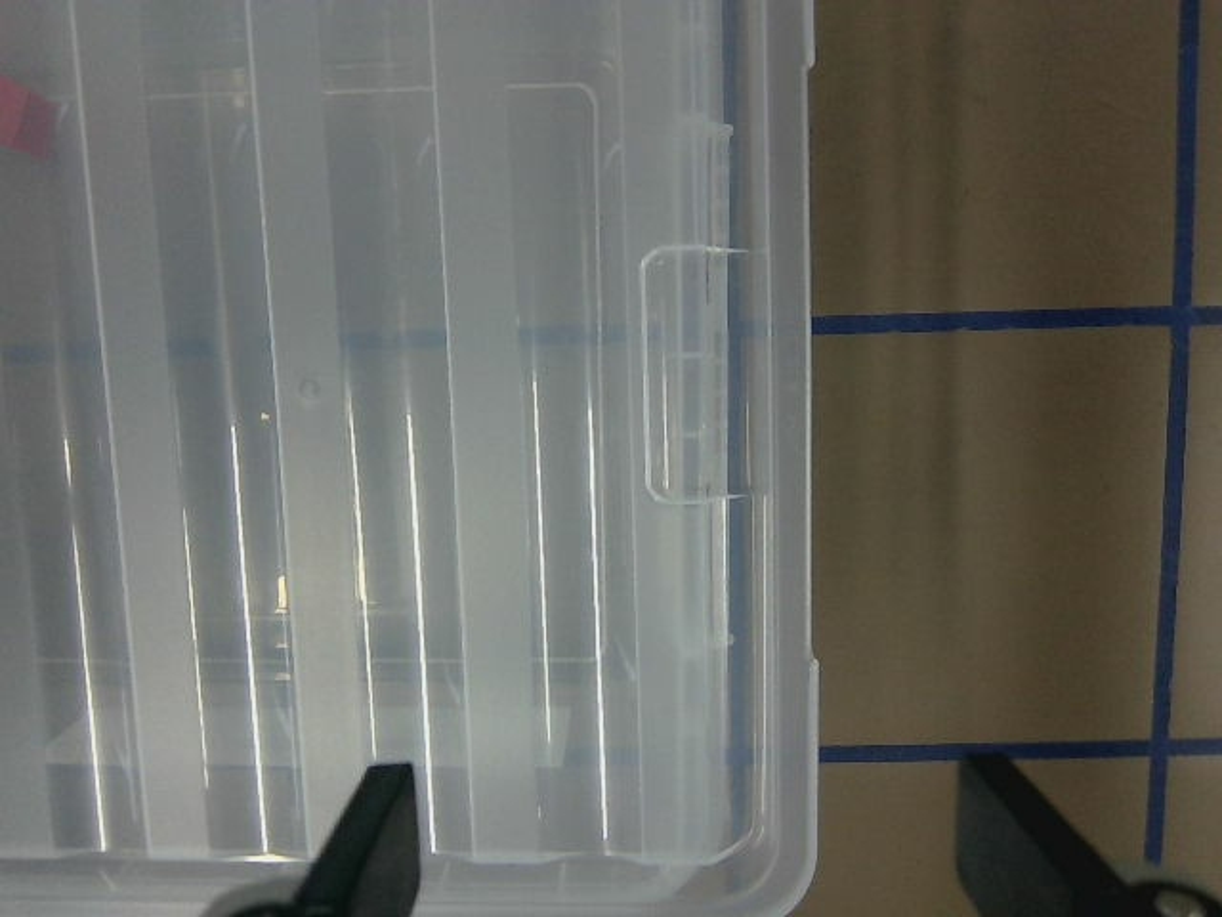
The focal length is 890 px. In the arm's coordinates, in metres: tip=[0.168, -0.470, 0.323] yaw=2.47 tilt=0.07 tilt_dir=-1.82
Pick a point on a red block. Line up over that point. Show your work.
Red block: at (27, 115)
Spot straight below the gripper: (655, 532)
Offset right in the picture ≈ -0.227 m
Offset up in the picture ≈ 0.179 m
Picture right, in the arm's axes = (cos(yaw), sin(yaw)) = (cos(2.47), sin(2.47)) = (-0.783, 0.622)
Picture up, in the arm's axes = (-sin(yaw), cos(yaw)) = (-0.622, -0.783)
Move = offset right × picture right + offset up × picture up = -0.227 × (-0.783, 0.622) + 0.179 × (-0.622, -0.783) = (0.066, -0.281) m
Target = tip + move = (0.168, -0.470) + (0.066, -0.281) = (0.234, -0.751) m
Length of the move = √(0.066² + (-0.281)²) = 0.289 m
Lined up already (within 0.02 m)? 0.289 ≥ 0.02, so no
